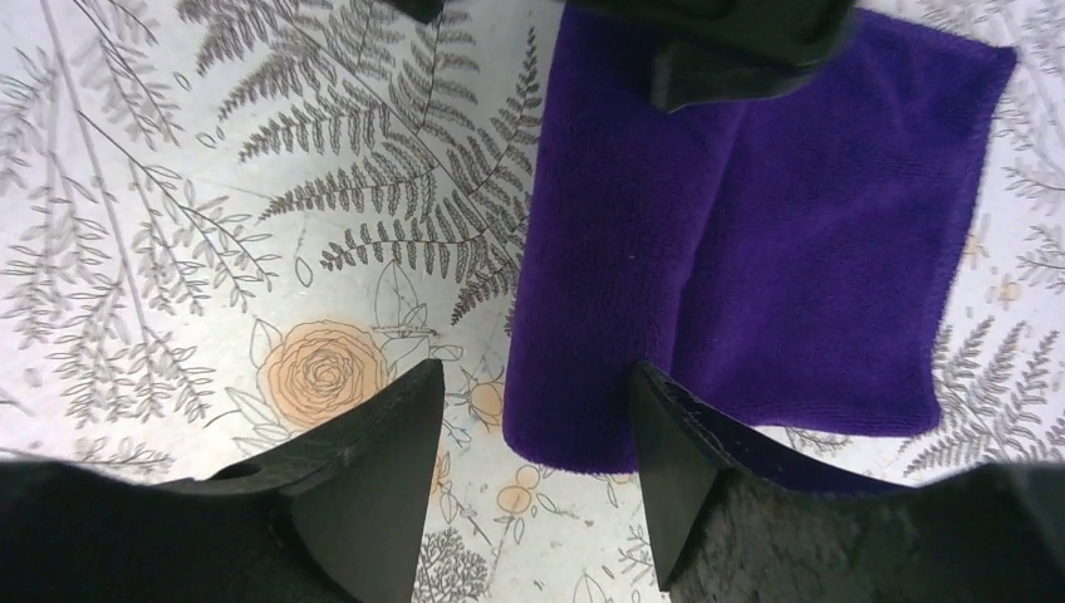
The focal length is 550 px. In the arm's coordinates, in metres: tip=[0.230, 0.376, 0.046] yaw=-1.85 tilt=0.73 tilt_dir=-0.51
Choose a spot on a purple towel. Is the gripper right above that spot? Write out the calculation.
Purple towel: pixel (749, 226)
Where the gripper would land: (529, 364)
Offset right in the picture ≈ 0.077 m
Offset up in the picture ≈ 0.038 m
Picture right, in the arm's axes = (cos(yaw), sin(yaw)) = (cos(-1.85), sin(-1.85)) = (-0.276, -0.961)
Picture up, in the arm's axes = (-sin(yaw), cos(yaw)) = (0.961, -0.276)
Move = offset right × picture right + offset up × picture up = 0.077 × (-0.276, -0.961) + 0.038 × (0.961, -0.276) = (0.015, -0.084) m
Target = tip + move = (0.230, 0.376) + (0.015, -0.084) = (0.245, 0.292) m
Length of the move = √(0.015² + (-0.084)²) = 0.085 m
Lined up (within 0.02 m)? 0.085 ≥ 0.02, so no
